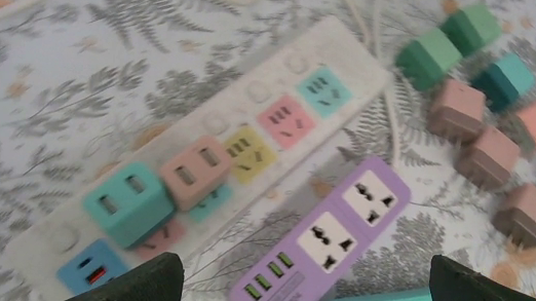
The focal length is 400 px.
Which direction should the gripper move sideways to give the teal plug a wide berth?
Right
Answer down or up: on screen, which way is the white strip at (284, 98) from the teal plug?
Up
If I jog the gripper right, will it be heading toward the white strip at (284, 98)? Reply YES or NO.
NO
